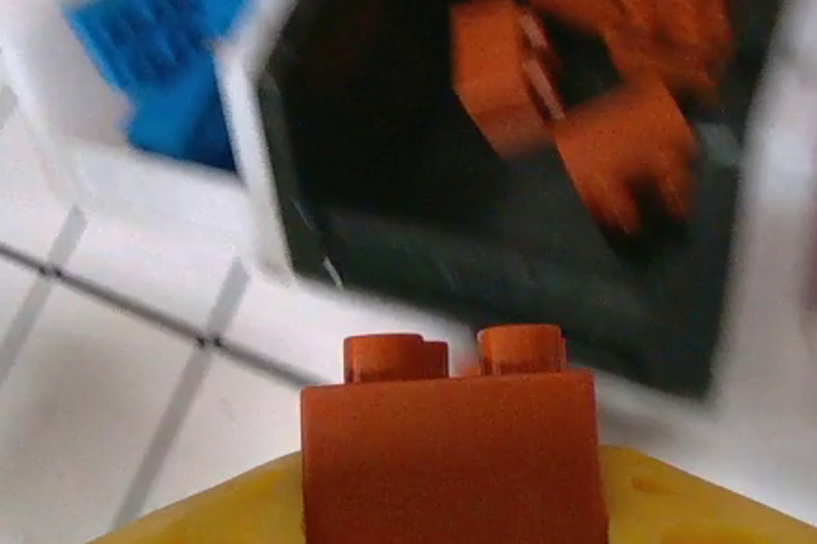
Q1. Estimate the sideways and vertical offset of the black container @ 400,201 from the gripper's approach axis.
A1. 1.5 centimetres to the left, 2.5 centimetres down

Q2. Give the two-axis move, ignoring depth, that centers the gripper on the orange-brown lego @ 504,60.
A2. 1.6 centimetres to the right, 2.2 centimetres up

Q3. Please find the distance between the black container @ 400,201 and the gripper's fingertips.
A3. ~14.8 centimetres

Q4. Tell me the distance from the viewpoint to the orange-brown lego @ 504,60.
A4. ~20.8 centimetres

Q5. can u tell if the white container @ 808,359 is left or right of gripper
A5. Right

